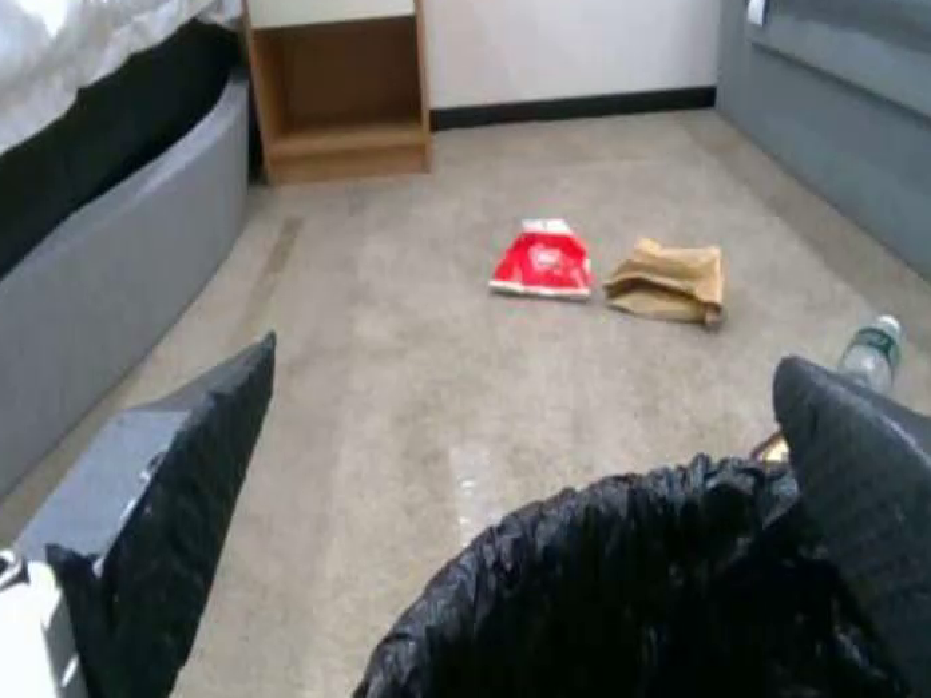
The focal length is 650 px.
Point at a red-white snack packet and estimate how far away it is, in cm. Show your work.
Location: (547, 261)
Edge pixels: (504, 253), (588, 261)
Apparent span = √((588 - 504)² + (261 - 253)²) = 84 px
True span ≈ 14.0 cm
Depth = focal length · true span / apparent span = 650 · 14.0 / 84 = 108.3 cm
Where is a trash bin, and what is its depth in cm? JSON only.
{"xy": [654, 635], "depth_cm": 28.1}
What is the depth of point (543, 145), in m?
1.697
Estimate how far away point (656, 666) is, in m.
0.286
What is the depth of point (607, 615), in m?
0.278
